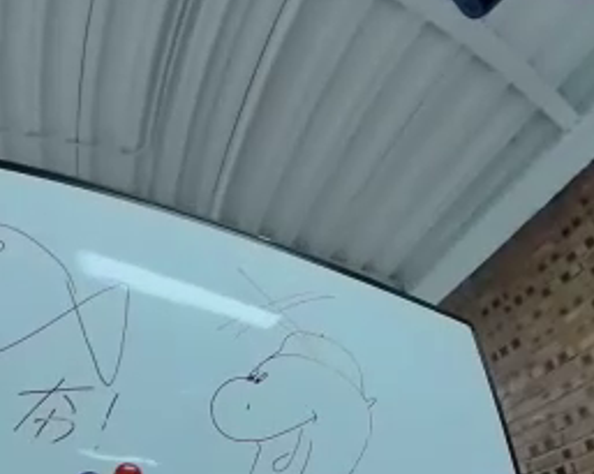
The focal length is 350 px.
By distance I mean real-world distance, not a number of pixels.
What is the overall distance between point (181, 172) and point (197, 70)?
518 mm

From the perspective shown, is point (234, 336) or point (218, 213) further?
point (218, 213)

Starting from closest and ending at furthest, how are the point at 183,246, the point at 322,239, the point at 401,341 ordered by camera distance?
the point at 183,246 < the point at 401,341 < the point at 322,239

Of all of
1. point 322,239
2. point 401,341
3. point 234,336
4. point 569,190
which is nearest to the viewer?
point 234,336

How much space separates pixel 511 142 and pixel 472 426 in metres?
1.699

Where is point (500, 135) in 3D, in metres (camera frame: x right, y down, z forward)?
(1.040, -0.597, 1.755)

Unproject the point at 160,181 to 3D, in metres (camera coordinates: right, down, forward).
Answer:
(-0.718, -0.317, 1.905)

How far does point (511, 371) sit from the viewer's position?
1.313 m

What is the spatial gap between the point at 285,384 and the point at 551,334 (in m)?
1.338

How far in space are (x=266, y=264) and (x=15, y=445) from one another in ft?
1.517

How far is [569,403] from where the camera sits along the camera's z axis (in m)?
1.011

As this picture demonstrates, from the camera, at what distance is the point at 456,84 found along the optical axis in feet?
5.302

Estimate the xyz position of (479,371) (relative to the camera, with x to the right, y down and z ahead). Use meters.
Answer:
(0.444, 0.301, 0.728)

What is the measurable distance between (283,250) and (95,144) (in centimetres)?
154.3

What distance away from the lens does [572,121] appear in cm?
154.3

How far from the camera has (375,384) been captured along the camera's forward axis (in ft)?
1.769

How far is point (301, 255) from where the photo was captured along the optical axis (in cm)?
70.0

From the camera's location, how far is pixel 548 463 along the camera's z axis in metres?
0.957

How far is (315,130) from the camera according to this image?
1775mm

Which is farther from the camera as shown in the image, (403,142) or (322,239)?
(322,239)

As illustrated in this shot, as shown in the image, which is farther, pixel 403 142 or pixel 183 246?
pixel 403 142

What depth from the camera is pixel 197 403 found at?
38.4 cm

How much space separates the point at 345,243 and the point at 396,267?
404 millimetres
